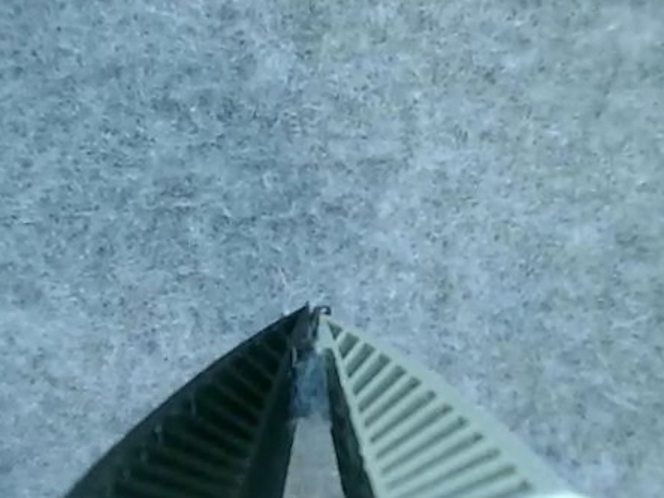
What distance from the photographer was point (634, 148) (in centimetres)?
13.3

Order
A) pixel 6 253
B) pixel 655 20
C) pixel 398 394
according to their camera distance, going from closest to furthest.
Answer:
pixel 398 394
pixel 655 20
pixel 6 253

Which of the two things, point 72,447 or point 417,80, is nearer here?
point 417,80

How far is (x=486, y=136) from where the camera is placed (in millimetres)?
136

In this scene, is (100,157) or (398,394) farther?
(100,157)

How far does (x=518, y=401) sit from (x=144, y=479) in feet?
0.28

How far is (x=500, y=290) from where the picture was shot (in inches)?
5.54

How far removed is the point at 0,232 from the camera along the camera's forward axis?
0.15m

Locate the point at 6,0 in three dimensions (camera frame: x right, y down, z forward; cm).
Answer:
(-6.8, -5.2, 14.2)

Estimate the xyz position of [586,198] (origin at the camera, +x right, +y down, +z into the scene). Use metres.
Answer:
(0.052, -0.010, 0.136)

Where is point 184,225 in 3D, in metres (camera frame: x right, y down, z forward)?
(-0.032, -0.005, 0.146)

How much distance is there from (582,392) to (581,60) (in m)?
0.07

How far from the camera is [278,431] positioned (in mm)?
111

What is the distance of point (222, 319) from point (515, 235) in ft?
0.21

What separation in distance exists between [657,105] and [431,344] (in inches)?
2.61

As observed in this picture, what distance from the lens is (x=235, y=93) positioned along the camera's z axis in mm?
140

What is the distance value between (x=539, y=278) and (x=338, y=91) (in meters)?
0.06

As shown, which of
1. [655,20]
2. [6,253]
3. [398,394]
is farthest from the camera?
[6,253]

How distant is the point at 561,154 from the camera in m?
0.14

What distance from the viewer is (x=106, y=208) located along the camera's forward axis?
0.482 feet

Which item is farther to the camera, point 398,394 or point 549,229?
point 549,229

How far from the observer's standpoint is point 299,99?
138mm

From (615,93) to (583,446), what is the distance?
74 millimetres
